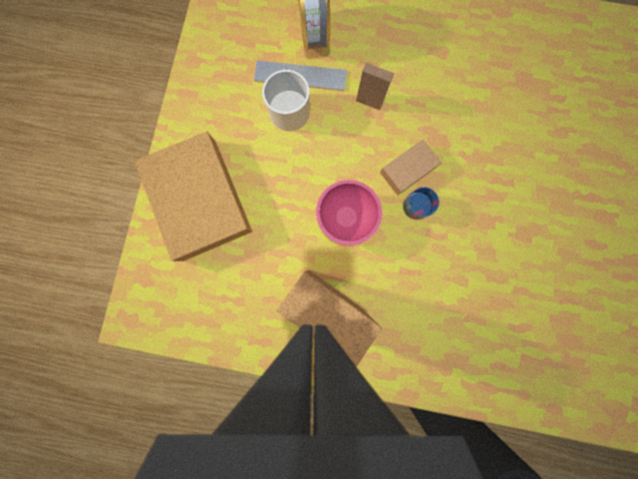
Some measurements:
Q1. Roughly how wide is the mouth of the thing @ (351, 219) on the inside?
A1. 7 centimeters

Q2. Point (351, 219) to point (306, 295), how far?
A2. 15 centimeters

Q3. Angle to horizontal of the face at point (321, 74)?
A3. 0 degrees

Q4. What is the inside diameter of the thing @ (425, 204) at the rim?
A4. 4 centimeters

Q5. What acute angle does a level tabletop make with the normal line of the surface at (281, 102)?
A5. 90 degrees

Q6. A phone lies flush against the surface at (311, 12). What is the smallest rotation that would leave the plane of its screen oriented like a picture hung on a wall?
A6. 37 degrees

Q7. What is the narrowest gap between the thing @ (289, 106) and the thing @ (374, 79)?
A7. 7 centimeters

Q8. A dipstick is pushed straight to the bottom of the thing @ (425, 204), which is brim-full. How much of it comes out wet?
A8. 2 centimeters

